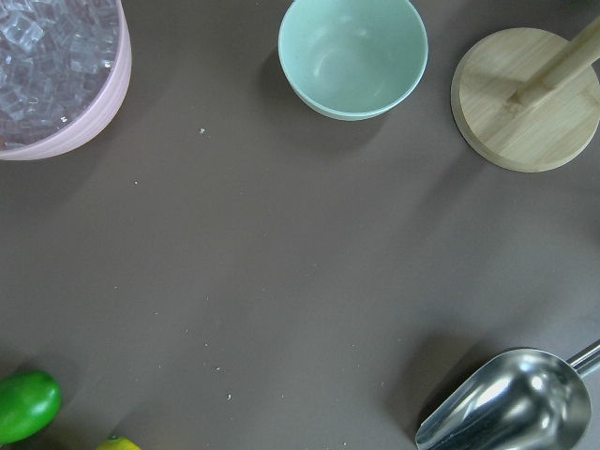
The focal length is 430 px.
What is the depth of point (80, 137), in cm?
35.9
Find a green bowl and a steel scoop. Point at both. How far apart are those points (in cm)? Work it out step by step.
Green bowl: pixel (352, 55), depth ~ 43.6 cm
Steel scoop: pixel (526, 400), depth ~ 37.9 cm
Difference in the image plane ~ 35.6 cm
Depth difference = 43.6 - 37.9 = 5.7 cm
Total distance = sqrt(difference in the image plane**2 + depth difference**2) = sqrt(35.6**2 + 5.7**2) = 36.1 cm
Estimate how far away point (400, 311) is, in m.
0.41
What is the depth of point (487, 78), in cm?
43.3
